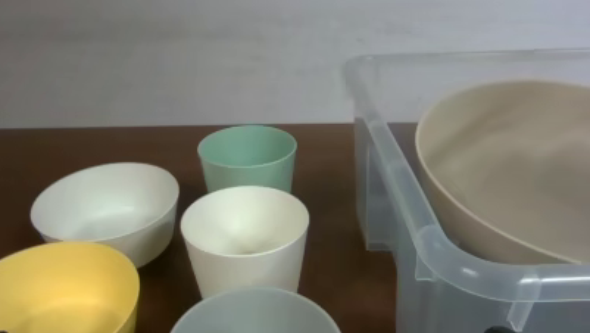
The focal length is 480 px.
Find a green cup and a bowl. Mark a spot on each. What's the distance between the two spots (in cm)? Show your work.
Green cup: pixel (246, 153), depth ≈ 41.0 cm
Bowl: pixel (53, 295), depth ≈ 34.2 cm
Gap in the image plane ≈ 17.4 cm
Depth gap = 41.0 − 34.2 = 6.8 cm
Total distance = √(gap in the image plane² + depth gap²) = √(17.4² + 6.8²) = 18.7 cm
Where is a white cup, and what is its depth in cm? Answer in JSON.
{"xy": [243, 224], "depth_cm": 33.1}
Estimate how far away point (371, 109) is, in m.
0.310
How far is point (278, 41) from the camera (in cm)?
58.3
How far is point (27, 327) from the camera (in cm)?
32.7
